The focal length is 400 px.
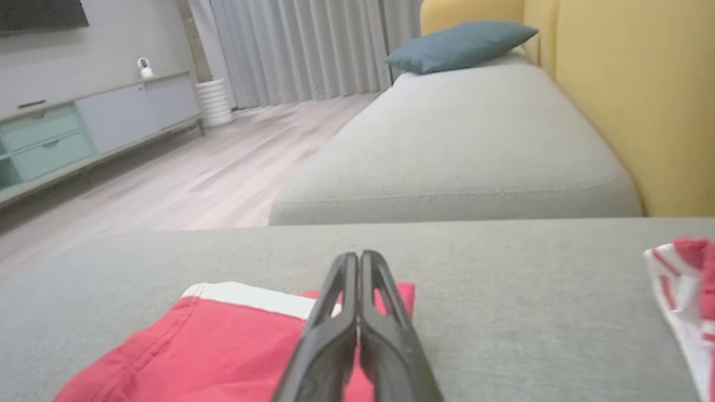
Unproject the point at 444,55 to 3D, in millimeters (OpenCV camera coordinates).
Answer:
(330, -546, 1567)

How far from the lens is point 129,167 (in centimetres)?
261.5

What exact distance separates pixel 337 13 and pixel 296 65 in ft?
1.991

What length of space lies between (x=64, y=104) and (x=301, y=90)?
7.289 ft

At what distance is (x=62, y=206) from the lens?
2.044m

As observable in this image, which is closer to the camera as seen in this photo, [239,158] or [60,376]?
[60,376]

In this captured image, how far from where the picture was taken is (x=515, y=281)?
28.5cm

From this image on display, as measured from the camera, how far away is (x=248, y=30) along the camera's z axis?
391.7cm

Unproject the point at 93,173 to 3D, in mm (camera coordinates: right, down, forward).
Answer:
(-1710, -177, 2591)

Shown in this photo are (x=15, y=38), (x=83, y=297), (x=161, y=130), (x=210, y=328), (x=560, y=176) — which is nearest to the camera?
(x=210, y=328)

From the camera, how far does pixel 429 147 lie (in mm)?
673

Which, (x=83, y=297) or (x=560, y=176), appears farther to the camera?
(x=560, y=176)

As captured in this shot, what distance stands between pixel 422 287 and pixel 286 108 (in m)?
3.663

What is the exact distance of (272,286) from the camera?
332 millimetres

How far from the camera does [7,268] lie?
1.434 metres

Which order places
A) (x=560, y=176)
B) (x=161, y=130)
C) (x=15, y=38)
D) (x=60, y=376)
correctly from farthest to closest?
1. (x=161, y=130)
2. (x=15, y=38)
3. (x=560, y=176)
4. (x=60, y=376)

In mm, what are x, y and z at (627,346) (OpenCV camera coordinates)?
(147, 80, 212)

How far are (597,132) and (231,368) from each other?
2.404 ft

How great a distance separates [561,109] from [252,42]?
12.080 feet

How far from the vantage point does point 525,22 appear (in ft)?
7.709

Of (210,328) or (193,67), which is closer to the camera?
(210,328)

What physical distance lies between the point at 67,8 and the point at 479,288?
307.5cm

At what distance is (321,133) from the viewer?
101.33 inches
